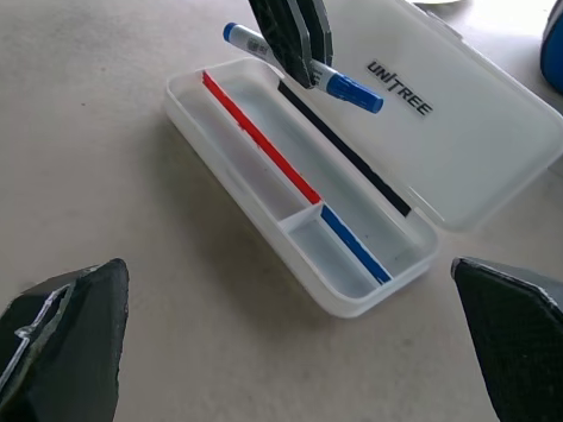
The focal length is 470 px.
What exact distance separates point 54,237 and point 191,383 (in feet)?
0.356

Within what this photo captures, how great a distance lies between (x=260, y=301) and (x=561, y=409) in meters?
0.182

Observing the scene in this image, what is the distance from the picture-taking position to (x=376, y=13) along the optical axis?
31.6 centimetres

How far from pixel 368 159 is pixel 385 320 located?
0.108 metres

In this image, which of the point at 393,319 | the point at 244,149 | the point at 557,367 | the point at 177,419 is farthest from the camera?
the point at 244,149

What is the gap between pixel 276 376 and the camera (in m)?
0.223

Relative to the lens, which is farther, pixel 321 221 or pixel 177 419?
pixel 321 221

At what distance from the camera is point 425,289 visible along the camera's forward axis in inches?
10.51

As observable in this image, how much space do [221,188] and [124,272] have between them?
0.627ft

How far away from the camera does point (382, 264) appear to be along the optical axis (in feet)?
0.887

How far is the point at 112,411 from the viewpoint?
0.084m

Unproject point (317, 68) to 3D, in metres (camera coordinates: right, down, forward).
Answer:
(0.019, -0.078, 0.264)

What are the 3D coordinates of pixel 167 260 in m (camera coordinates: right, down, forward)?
(-0.061, 0.027, 0.247)

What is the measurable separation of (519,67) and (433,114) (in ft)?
0.652

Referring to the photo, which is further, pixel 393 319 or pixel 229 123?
pixel 229 123

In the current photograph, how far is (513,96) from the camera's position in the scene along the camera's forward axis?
276 millimetres

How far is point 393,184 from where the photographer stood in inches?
11.86

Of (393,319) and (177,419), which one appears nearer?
(177,419)

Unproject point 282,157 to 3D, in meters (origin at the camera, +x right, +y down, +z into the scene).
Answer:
(0.001, -0.033, 0.294)

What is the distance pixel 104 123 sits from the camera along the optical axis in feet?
0.980

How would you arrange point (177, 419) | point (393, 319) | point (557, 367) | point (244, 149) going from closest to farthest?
point (557, 367)
point (177, 419)
point (393, 319)
point (244, 149)

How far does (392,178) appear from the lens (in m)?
0.302

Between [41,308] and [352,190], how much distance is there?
0.804 ft
